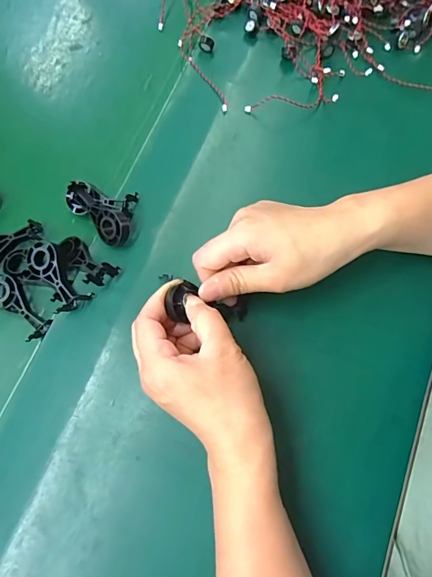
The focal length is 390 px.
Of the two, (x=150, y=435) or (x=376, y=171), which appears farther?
(x=376, y=171)

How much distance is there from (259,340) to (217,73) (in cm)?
26.8

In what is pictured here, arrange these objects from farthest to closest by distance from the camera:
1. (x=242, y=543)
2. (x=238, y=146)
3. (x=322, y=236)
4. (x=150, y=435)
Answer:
(x=238, y=146) > (x=150, y=435) > (x=322, y=236) > (x=242, y=543)

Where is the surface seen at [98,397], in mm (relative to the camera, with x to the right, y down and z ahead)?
(-89, 84, 299)

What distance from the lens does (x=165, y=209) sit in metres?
0.353

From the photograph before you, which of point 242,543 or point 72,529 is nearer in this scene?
point 242,543

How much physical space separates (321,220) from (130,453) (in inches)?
8.44

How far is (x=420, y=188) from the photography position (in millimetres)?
282

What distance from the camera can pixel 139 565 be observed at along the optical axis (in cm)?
26.9

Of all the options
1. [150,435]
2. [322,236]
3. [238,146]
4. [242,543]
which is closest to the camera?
[242,543]

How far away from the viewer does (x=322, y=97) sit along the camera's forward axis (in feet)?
1.280

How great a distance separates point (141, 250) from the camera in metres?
0.341

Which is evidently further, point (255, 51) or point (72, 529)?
point (255, 51)

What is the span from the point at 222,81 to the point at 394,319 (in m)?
0.276

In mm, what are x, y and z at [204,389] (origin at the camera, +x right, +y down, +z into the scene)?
(-7, 59, 225)

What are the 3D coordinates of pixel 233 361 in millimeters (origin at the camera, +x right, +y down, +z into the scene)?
(11, 45, 237)

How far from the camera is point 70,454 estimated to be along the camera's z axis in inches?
11.23

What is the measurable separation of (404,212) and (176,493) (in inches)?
10.00

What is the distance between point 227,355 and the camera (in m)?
0.238

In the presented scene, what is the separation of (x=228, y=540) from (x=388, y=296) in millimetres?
223

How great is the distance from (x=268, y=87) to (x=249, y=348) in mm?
262

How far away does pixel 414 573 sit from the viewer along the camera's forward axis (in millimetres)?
306

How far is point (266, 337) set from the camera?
31.8cm
